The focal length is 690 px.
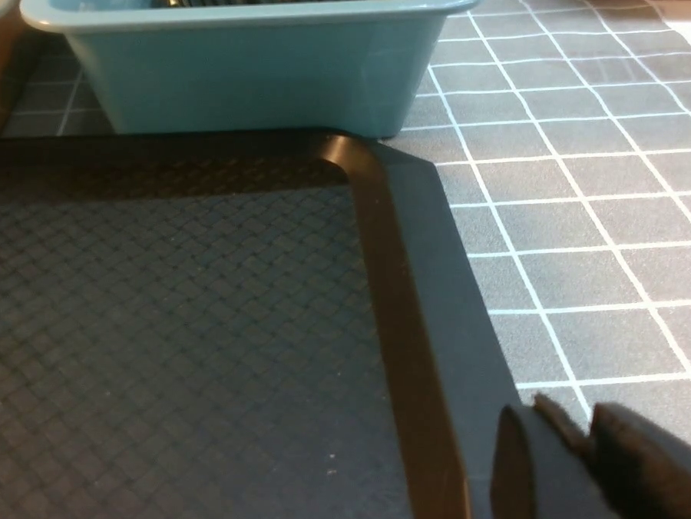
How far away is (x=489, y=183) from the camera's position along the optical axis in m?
0.388

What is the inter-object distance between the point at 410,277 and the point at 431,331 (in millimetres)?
32

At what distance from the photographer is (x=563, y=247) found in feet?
1.137

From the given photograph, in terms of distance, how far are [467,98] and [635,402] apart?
0.800 ft

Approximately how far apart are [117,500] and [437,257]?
0.501ft

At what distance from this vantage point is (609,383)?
28.4cm

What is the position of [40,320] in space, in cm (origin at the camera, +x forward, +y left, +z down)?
(30.0, 13.4, 2.7)

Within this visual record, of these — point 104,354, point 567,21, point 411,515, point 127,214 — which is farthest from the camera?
point 567,21

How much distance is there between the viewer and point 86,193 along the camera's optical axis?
1.209 feet

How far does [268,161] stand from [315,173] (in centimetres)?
2.8

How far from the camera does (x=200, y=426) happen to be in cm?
25.9

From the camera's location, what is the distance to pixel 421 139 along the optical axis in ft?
1.380

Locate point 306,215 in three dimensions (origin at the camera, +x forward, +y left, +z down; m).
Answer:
(0.357, 0.020, -0.023)

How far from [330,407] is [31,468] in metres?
0.111

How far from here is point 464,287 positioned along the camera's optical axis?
275 mm

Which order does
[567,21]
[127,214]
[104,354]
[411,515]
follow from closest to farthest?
[411,515] → [104,354] → [127,214] → [567,21]

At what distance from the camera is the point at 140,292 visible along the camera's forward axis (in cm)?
31.4

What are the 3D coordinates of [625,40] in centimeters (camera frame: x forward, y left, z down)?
(52.2, -20.2, -15.8)

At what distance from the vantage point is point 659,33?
529mm

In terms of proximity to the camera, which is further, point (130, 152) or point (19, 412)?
point (130, 152)

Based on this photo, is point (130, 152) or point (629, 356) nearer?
point (629, 356)

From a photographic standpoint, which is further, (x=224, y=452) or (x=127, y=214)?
(x=127, y=214)

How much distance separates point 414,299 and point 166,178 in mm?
175
